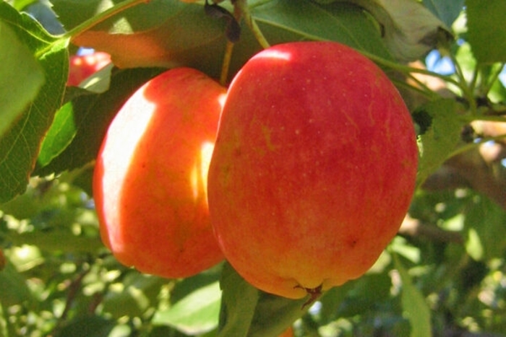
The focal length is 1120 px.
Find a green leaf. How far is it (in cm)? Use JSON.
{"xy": [87, 123], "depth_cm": 21.9}
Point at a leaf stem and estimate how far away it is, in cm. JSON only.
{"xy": [411, 69], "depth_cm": 21.4}
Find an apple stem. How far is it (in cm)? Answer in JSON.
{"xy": [226, 63], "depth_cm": 20.8}
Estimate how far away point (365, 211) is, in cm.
16.8
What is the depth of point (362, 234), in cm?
16.9
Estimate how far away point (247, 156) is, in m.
0.171
